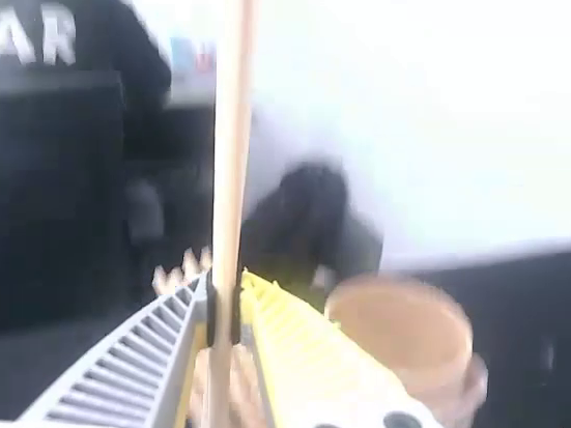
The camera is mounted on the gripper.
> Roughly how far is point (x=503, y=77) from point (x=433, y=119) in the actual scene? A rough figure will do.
Straight line: 158 mm.
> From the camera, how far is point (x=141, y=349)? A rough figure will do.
Roughly 93 mm from the viewpoint.
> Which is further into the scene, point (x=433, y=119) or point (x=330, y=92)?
My answer is point (x=330, y=92).
